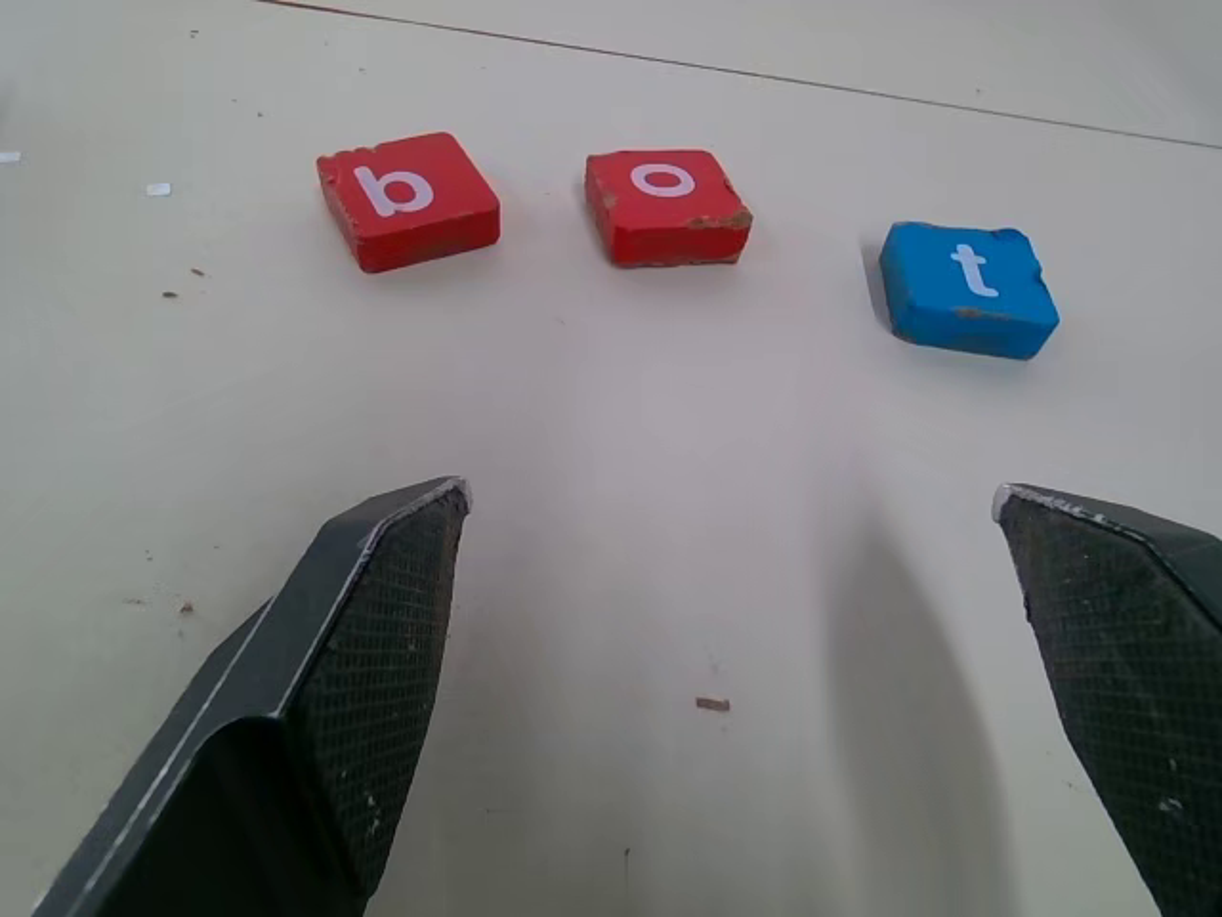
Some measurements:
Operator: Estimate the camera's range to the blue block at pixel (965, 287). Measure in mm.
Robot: 156 millimetres
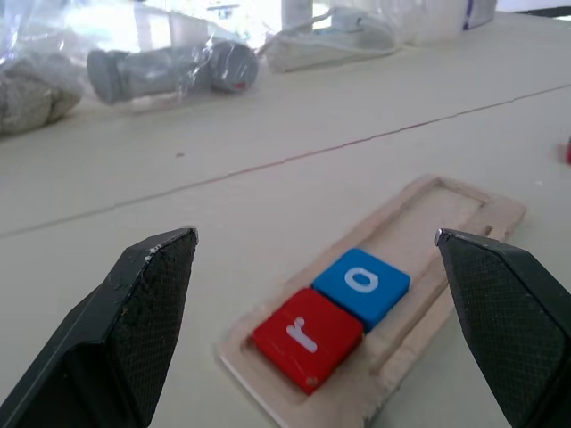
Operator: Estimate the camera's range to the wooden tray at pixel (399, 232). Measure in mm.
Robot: 173 millimetres
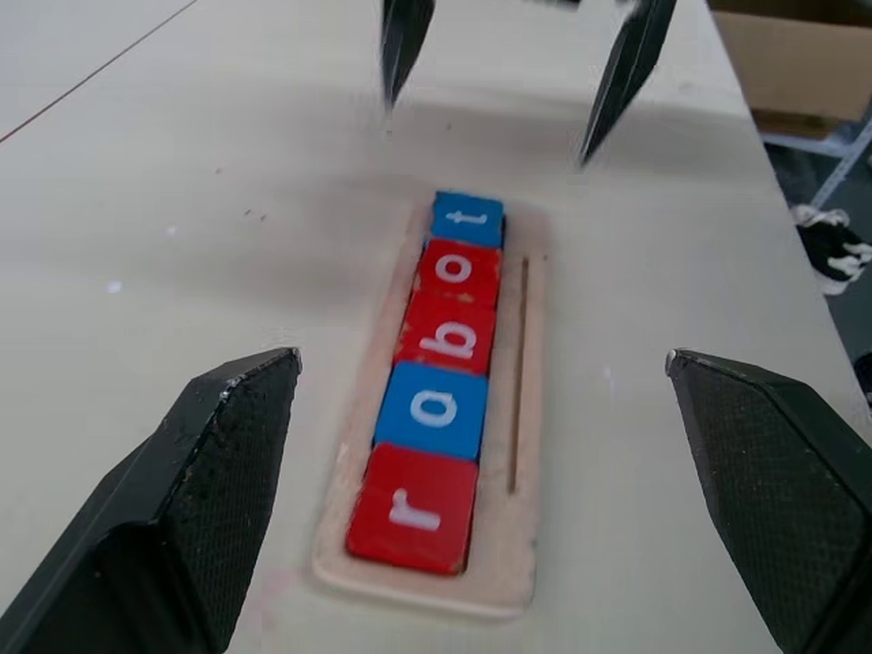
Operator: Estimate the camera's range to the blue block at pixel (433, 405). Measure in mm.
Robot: 168 millimetres
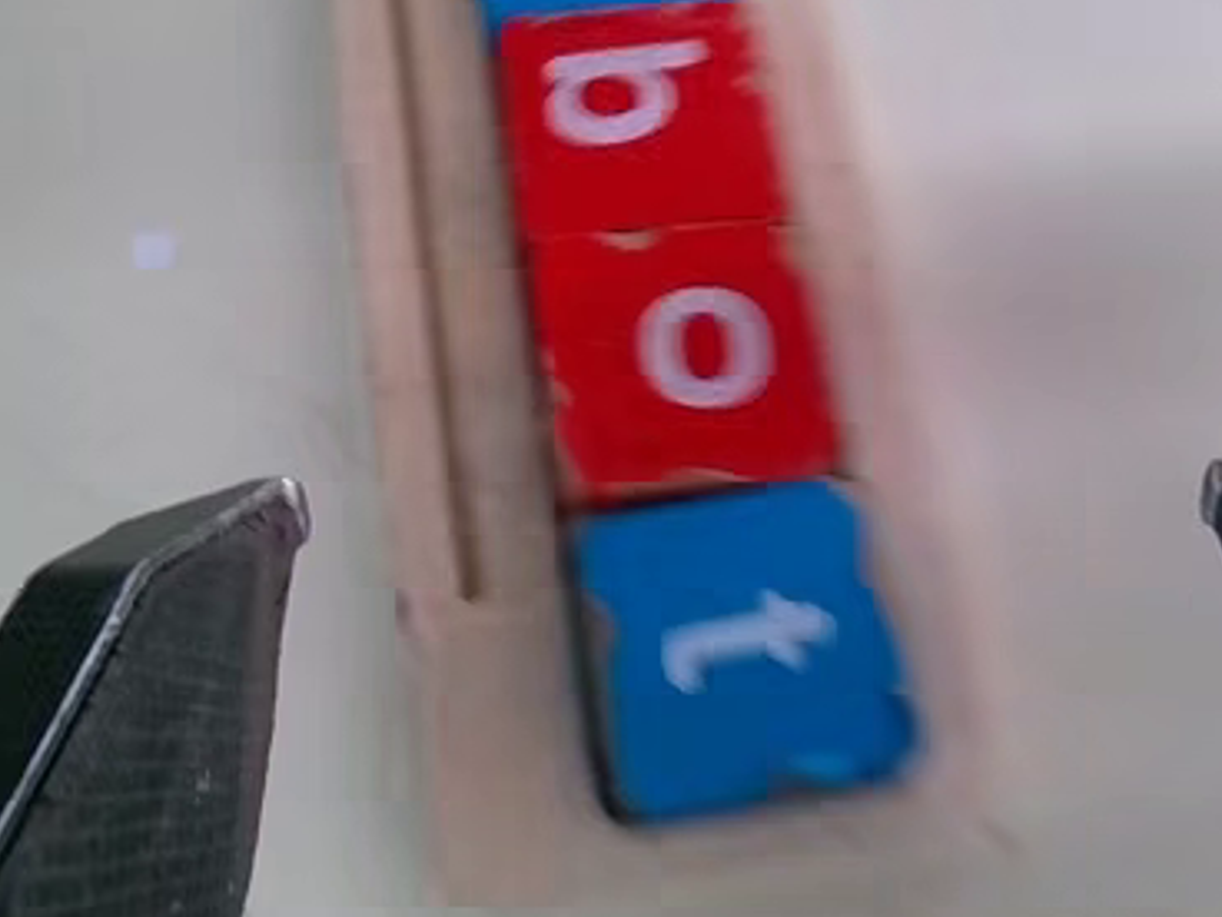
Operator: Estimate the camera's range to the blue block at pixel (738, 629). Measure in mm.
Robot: 138 millimetres
